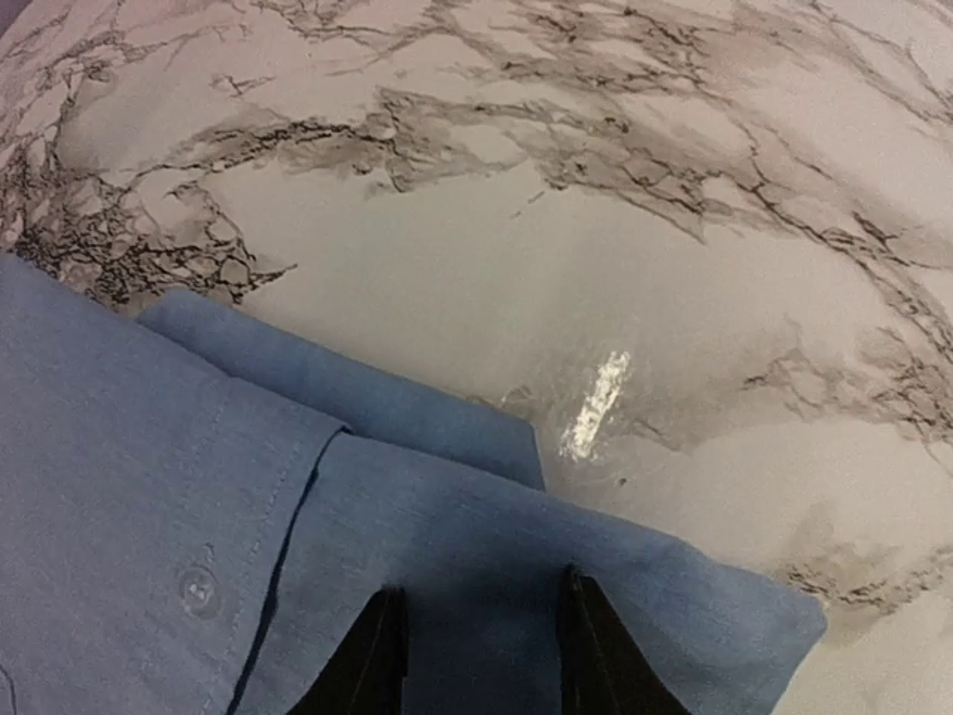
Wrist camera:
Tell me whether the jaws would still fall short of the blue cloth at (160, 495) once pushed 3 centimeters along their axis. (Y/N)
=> N
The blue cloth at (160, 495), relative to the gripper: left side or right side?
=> Left
